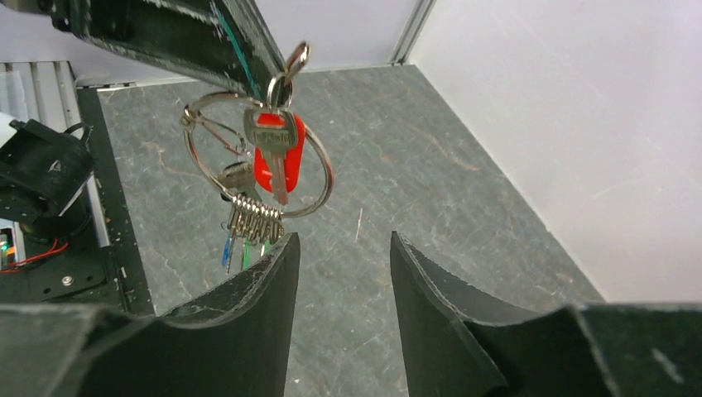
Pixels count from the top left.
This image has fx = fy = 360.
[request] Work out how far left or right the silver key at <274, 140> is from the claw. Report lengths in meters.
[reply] left by 0.031m
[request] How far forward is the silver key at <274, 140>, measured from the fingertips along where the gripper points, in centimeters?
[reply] approximately 3.9cm
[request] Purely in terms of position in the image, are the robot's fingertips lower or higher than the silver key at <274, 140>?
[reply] lower
